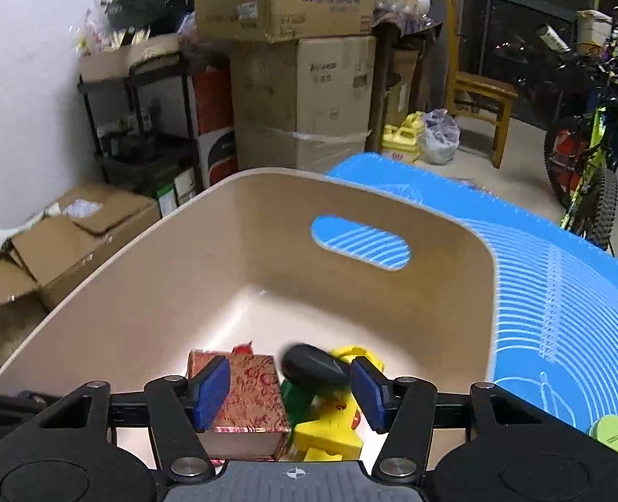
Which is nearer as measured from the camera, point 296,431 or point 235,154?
point 296,431

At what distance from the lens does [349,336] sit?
29.5 centimetres

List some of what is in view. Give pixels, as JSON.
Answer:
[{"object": "box", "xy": [246, 386]}, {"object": "green round lid", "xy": [612, 434]}]

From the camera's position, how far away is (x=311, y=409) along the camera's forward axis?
19.6cm

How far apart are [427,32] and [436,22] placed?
0.096 m

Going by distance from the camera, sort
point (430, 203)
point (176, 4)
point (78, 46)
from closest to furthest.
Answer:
point (430, 203), point (78, 46), point (176, 4)

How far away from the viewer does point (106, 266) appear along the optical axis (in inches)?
7.20

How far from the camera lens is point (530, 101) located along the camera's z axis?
2380 millimetres

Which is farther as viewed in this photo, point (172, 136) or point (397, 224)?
point (172, 136)

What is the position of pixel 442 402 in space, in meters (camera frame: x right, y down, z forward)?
(0.037, 0.041, 0.086)

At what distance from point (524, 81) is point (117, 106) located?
9.546 feet

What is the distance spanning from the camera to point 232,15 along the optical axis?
0.697 m

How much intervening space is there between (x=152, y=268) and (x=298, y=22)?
2.461 feet

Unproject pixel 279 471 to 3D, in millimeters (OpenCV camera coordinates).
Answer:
(-5, 39, 54)

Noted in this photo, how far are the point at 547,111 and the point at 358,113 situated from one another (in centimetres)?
235.2

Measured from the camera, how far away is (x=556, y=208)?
142.4 centimetres

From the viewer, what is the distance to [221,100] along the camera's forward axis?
978 mm

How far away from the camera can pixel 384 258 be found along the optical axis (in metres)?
0.379
